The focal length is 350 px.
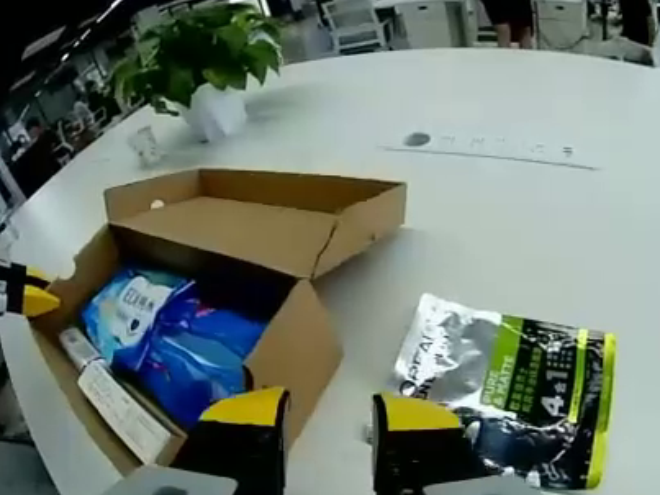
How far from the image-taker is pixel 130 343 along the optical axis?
27.6 centimetres

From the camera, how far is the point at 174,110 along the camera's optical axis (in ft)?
2.428

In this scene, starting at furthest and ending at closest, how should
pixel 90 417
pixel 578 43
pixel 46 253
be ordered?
pixel 578 43, pixel 46 253, pixel 90 417

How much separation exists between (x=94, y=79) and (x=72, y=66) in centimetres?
54.0

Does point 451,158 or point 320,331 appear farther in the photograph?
point 451,158

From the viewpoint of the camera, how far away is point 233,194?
16.70 inches

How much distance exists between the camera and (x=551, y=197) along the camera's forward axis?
0.311 m

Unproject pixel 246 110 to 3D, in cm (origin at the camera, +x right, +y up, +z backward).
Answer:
(-21.2, 34.5, -81.1)

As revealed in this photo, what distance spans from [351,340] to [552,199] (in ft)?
0.832

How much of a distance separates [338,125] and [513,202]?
0.350m

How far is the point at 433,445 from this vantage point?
0.077m

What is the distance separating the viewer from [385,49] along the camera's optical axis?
2774 millimetres

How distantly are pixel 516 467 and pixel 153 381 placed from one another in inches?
10.18

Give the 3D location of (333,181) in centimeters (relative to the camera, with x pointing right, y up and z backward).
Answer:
(0.3, 6.7, -34.4)

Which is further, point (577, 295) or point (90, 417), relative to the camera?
point (577, 295)

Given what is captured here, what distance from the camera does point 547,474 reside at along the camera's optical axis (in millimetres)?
144

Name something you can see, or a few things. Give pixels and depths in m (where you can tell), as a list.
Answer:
- potted plant (200,54): 0.547 m
- power strip (495,148): 0.403 m
- cardboard shoe box (307,341): 0.205 m
- small glass (143,145)
- white tube (118,407): 0.186 m

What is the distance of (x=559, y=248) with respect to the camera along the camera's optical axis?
0.863 feet
